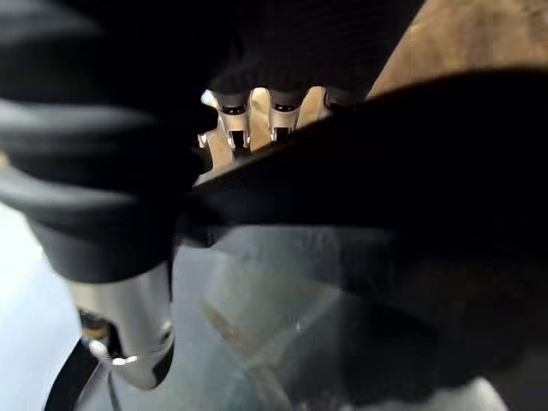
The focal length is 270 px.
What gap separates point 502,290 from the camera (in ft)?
0.295

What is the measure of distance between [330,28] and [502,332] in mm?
104

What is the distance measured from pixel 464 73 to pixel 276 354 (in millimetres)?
179

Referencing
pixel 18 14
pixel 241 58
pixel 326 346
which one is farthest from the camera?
pixel 326 346

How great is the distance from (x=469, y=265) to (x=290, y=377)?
0.269ft

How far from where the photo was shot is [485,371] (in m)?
0.085

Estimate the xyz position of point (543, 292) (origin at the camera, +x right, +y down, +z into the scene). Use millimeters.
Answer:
(89, 23, 84)

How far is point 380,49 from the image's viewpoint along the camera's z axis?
7.6 cm

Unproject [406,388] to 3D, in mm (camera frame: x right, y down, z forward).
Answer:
(50, 59, 94)

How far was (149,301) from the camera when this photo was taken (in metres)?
0.066

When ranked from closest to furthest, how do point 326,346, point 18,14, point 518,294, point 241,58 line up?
1. point 18,14
2. point 241,58
3. point 518,294
4. point 326,346

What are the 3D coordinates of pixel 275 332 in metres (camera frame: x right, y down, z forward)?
(0.006, 0.052, 0.124)

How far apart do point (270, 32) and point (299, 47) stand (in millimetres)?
11

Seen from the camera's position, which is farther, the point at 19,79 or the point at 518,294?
the point at 518,294

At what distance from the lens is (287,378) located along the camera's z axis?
11.4 centimetres

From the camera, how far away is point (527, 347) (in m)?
0.082

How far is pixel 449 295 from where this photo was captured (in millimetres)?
98

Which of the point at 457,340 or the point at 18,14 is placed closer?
the point at 18,14

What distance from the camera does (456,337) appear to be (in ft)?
0.302

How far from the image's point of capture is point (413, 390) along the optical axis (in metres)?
0.093

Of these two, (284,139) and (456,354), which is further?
(284,139)
